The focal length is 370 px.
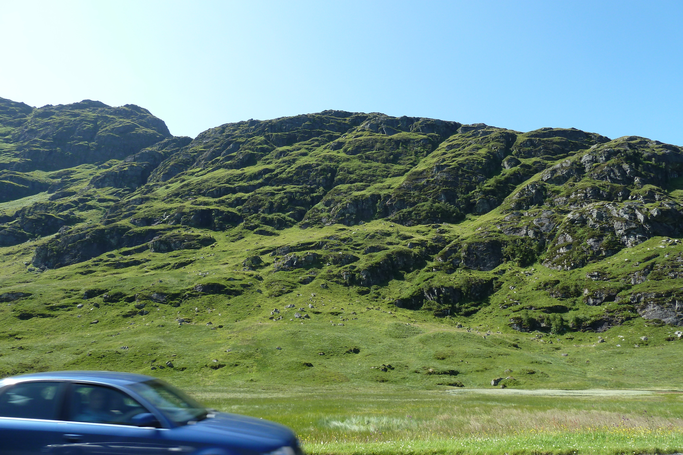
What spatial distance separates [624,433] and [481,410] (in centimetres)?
1290

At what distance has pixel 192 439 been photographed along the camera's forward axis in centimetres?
730

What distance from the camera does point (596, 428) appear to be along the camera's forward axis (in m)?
17.5

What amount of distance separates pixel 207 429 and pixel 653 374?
93.7m

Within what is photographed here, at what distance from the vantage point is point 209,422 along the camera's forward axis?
8.03m

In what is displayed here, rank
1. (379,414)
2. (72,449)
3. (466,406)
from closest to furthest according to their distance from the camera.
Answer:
(72,449) < (379,414) < (466,406)

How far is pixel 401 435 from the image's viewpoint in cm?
1836

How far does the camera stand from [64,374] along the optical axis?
8.30 metres

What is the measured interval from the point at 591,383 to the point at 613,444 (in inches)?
2787

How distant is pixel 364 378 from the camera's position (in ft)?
248

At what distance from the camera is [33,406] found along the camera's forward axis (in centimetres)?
793

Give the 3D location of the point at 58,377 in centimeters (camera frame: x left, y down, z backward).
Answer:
(621, 329, -821)

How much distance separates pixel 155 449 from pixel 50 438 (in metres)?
2.23

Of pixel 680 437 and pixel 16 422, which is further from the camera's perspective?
pixel 680 437

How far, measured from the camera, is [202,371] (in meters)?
79.8

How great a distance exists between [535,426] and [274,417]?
1615 cm

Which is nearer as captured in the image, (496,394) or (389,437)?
(389,437)

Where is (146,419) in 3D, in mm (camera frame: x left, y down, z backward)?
(3931, 3881, -7547)

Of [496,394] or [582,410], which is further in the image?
[496,394]

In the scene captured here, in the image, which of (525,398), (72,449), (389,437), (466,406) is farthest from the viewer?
(525,398)

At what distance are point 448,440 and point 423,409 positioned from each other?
597 inches

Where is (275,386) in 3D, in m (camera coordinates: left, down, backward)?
(12.34, 29.55, -69.62)

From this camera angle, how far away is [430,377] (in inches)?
2990
